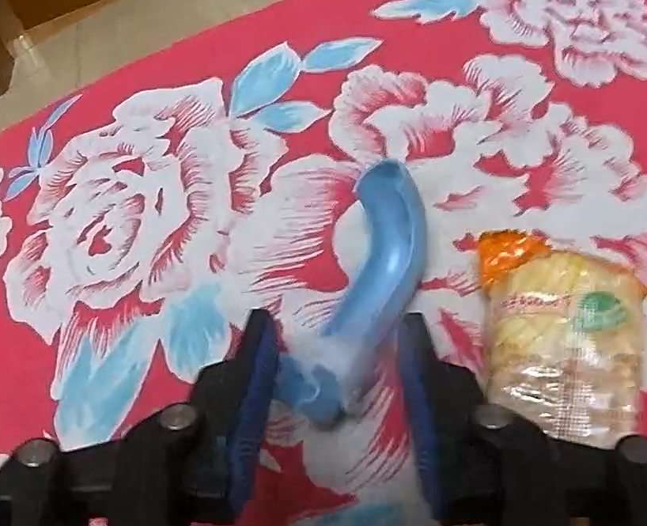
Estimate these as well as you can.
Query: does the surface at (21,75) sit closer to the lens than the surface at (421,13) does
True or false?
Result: false
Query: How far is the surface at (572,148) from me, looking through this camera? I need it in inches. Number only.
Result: 6.2
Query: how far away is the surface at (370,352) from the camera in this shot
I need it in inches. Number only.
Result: 4.9
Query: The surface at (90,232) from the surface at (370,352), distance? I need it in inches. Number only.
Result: 4.9
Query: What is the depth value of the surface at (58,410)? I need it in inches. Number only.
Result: 5.6
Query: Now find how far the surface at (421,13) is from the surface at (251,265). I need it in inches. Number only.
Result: 6.1
